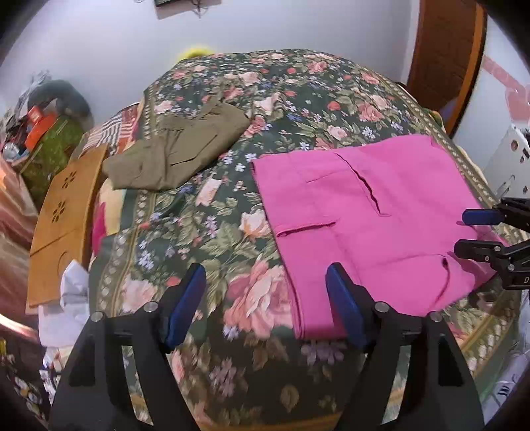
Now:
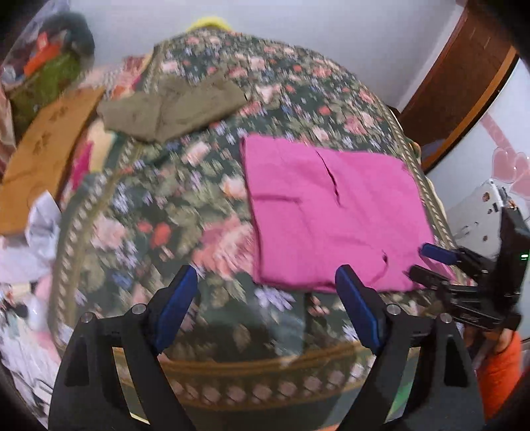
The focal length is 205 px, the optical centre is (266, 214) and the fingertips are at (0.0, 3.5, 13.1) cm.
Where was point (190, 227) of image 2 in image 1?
[213, 282]
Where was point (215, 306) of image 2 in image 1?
[255, 369]
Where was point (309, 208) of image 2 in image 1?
[345, 229]
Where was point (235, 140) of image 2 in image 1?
[245, 166]
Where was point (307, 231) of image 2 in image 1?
[349, 261]
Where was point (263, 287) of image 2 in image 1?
[310, 342]
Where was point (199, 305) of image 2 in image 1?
[237, 368]
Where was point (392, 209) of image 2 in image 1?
[435, 196]
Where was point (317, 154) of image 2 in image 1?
[340, 157]
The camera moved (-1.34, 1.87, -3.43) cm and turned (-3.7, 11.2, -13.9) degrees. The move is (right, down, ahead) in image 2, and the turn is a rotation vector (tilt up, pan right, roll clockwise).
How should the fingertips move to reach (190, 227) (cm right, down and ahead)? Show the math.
Match in image 1: (213, 282)
Lens distortion: small
With the camera's turn undone = (213, 282) rotated by (3.7, -11.2, 13.9) degrees = (154, 252)
Disparity in x = 154 − 190 = -36 px
Pixels from centre = 154 − 266 = -112 px
Depth = (focal length × move right − pixels from centre × move ahead) / disparity = (205 × (-1.34) − (-112) × (-3.43)) / (-36) = (-274.7 − 384.16) / (-36) = -658.86 / (-36) = 18.3 cm
Right of the camera ≈ -7.1 cm
Down from the camera ≈ 1.3 cm
From the fingertips = (right, down, depth) − fingertips = (-7.1, 1.3, 18.3) − (0.0, 3.5, 13.1) = (-7.1, -2.2, 5.2) cm
Would closing now pinch that exact spot? no
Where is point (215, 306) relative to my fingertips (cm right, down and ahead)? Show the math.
Match in image 1: (255, 369)
Lens distortion: too large to triangulate
Depth by eye ≈ 14.4 cm
Right of the camera ≈ -3.9 cm
Down from the camera ≈ 7.2 cm
From the fingertips = (right, down, depth) − fingertips = (-3.9, 7.2, 14.4) − (0.0, 3.5, 13.1) = (-3.9, 3.7, 1.3) cm
Would closing now pinch that exact spot? no
